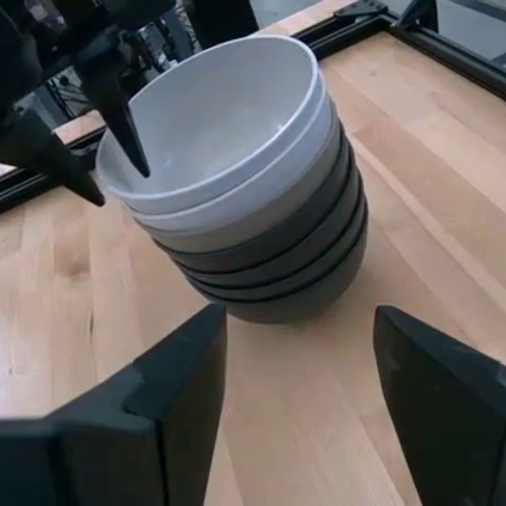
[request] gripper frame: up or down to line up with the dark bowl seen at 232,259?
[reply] In the tool frame, the vertical direction toward the dark bowl seen at 232,259 is down.
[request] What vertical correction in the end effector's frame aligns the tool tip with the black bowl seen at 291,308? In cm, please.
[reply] The up/down offset of the black bowl seen at 291,308 from the tool axis, in the gripper's own frame, is 8.7 cm down.
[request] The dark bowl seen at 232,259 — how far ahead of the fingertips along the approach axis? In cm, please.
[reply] Measured along the approach axis, the fingertips are short of the dark bowl seen at 232,259 by 15.6 cm.
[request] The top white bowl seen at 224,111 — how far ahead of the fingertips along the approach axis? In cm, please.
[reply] Measured along the approach axis, the fingertips are short of the top white bowl seen at 224,111 by 25.7 cm.
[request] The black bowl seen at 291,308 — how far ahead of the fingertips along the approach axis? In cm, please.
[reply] Measured along the approach axis, the fingertips are short of the black bowl seen at 291,308 by 17.4 cm.
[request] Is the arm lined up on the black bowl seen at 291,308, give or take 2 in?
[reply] No
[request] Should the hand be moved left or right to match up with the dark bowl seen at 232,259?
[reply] To bring the tool in line with the dark bowl seen at 232,259, nudge it left.
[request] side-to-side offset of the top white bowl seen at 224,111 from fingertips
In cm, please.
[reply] The left-right offset of the top white bowl seen at 224,111 with respect to the end effector is 4.1 cm left.
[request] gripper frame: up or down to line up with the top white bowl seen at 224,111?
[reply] For pointing at the top white bowl seen at 224,111, the required vertical shift in the end effector's frame is up.
